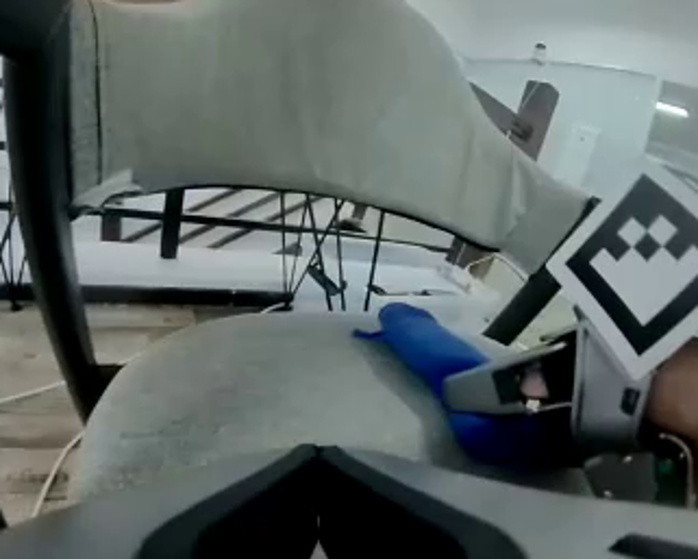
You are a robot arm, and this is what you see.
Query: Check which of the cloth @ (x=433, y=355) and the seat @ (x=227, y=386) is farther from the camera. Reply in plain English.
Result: For the cloth @ (x=433, y=355) versus the seat @ (x=227, y=386), the deeper object is the cloth.
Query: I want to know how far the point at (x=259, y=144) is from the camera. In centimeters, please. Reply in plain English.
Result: The range from the camera to the point at (x=259, y=144) is 28.8 cm.
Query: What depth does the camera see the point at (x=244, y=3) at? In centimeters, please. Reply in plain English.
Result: Measured from the camera, the point at (x=244, y=3) is 22.2 cm away.
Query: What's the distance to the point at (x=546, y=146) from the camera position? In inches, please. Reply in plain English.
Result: Measured from the camera, the point at (x=546, y=146) is 132.8 in away.
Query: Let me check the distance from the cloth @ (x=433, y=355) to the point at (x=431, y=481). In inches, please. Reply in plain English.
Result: A straight line from the cloth @ (x=433, y=355) to the point at (x=431, y=481) would be 6.4 in long.
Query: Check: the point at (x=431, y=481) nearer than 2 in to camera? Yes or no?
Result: no
